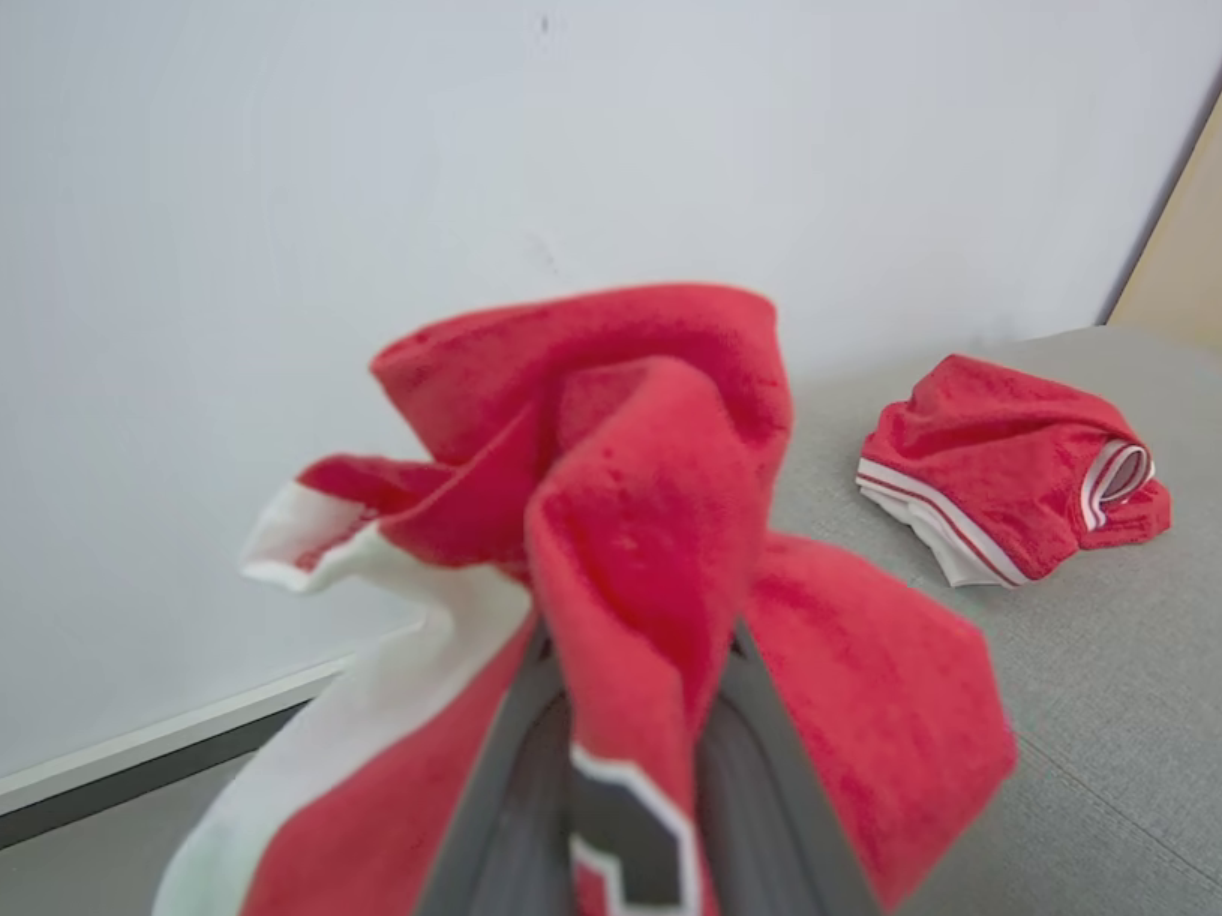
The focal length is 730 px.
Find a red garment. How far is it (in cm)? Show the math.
Pixel: (1002, 458)
Endpoints: (930, 546), (1107, 402)
Size in pixels = √((1107 - 930)² + (546 - 402)²) = 228 px
Physical size ≈ 13.5 cm
Distance = focal length × physical size / size in pixels = 730 × 13.5 / 228 = 43.2 cm
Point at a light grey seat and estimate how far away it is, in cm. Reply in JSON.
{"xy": [1189, 858], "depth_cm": 33.9}
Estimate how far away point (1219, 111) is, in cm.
118.3
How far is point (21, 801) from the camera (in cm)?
52.0
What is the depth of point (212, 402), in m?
0.479
